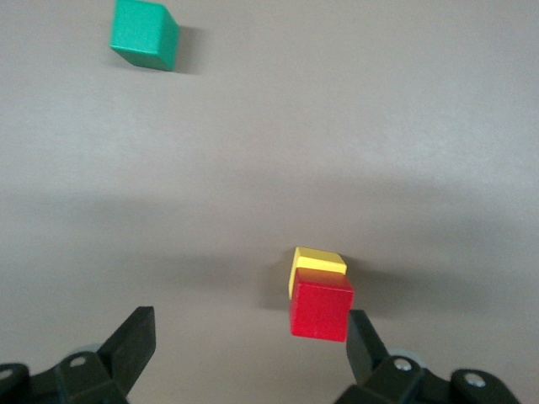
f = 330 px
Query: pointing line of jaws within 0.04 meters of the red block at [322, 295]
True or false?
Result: false
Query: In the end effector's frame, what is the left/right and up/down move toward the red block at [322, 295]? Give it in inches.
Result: Shift 2.2 inches to the right and 1.1 inches down.
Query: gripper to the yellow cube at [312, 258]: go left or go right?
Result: I'm going with right.
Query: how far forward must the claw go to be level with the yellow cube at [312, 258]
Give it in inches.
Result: Approximately 6.7 inches.
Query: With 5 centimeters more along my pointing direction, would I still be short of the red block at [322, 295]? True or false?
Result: true
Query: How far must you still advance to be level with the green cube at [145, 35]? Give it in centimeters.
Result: Approximately 17.5 centimeters.
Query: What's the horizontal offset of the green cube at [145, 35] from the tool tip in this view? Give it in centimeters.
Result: I'd say 11.5 centimeters to the left.
